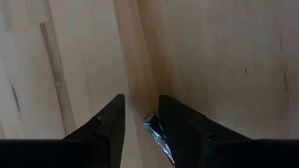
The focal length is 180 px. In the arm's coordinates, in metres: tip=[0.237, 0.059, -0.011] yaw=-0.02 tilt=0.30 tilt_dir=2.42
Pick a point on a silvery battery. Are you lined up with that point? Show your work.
Silvery battery: pixel (153, 131)
Where the gripper would land: (142, 102)
Offset right in the picture ~ 0.008 m
Offset up in the picture ~ -0.016 m
Picture right, in the arm's axes = (cos(yaw), sin(yaw)) = (cos(-0.02), sin(-0.02)) = (1.000, -0.020)
Picture up, in the arm's axes = (-sin(yaw), cos(yaw)) = (0.020, 1.000)
Move = offset right * picture right + offset up * picture up = 0.008 * (1.000, -0.020) + (-0.016) * (0.020, 1.000) = (0.008, -0.016) m
New position = tip + move = (0.237, 0.059) + (0.008, -0.016) = (0.245, 0.043) m
Distance to move = sqrt(0.008**2 + (-0.016)**2) = 0.018 m
Lined up (within 0.02 m)? 0.018 < 0.02, so yes
